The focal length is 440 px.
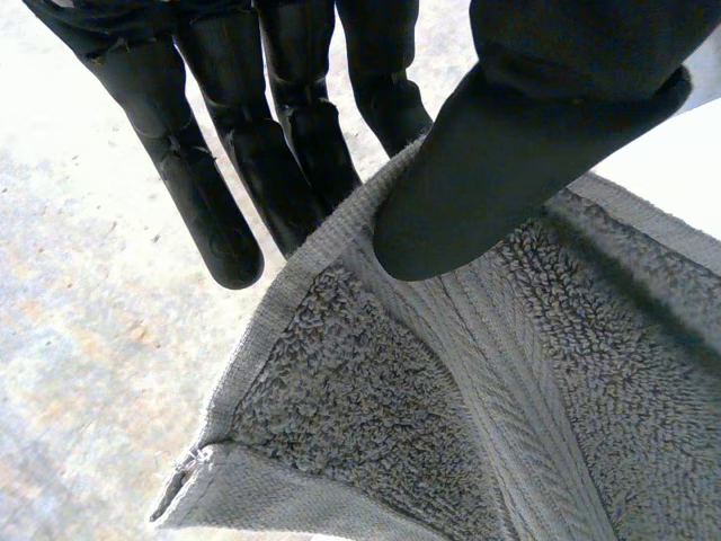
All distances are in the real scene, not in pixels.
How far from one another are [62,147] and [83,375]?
1.075ft

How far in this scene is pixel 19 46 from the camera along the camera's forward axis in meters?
0.624

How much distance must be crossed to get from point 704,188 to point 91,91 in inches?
39.47

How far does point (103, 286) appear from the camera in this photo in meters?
0.630

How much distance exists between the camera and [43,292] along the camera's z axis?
0.608 metres

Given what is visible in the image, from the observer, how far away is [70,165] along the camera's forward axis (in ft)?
2.065

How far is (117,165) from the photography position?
647 mm

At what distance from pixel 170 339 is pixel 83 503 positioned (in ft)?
0.806

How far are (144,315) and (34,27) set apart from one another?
44.2cm

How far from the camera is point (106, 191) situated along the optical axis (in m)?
0.640

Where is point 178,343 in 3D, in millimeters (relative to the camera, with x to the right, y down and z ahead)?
(-271, 102, 654)

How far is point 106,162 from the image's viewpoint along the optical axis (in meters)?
0.643

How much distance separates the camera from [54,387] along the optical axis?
1.979 ft

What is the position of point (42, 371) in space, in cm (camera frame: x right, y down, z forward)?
(-43.8, 13.3, 60.1)

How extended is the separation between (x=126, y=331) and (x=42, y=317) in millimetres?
109

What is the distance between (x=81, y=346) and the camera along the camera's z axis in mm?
617

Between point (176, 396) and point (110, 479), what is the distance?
0.455ft

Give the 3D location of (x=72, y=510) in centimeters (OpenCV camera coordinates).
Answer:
(-39.6, 32.3, 60.0)
